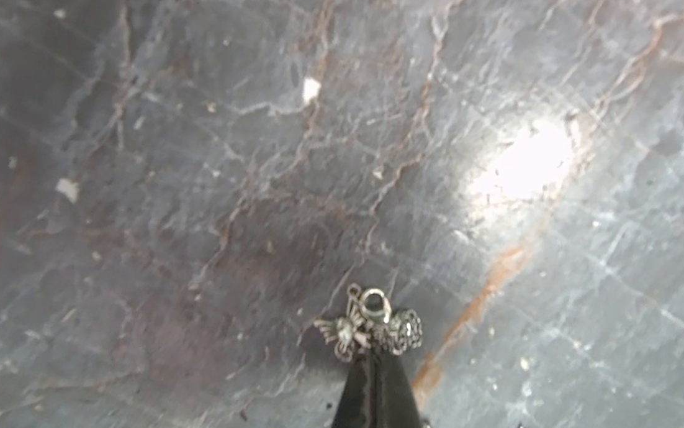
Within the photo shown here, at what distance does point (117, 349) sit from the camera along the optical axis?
0.338 feet

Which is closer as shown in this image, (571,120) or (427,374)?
(571,120)

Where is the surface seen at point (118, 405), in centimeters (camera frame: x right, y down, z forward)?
(-5.2, 4.1, 10.9)

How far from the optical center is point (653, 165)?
0.274 feet

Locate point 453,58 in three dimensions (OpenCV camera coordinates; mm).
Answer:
(22, -29, 77)

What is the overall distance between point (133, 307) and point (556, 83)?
0.330 feet

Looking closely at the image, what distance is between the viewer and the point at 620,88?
0.08 meters

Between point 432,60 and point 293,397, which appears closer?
point 432,60

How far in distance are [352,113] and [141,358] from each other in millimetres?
71

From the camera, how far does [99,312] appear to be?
100mm

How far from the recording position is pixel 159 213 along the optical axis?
0.297ft

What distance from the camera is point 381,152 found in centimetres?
8.4

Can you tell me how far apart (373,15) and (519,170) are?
42 millimetres

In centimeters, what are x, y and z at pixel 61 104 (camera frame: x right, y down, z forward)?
(-5.4, -2.0, 8.3)

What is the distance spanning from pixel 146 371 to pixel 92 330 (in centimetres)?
1.5

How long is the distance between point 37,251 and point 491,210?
9.6 cm

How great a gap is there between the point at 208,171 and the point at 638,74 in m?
0.09

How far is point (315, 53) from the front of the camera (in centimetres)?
7.7

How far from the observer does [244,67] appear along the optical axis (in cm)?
7.9

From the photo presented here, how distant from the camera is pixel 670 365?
10.2 cm
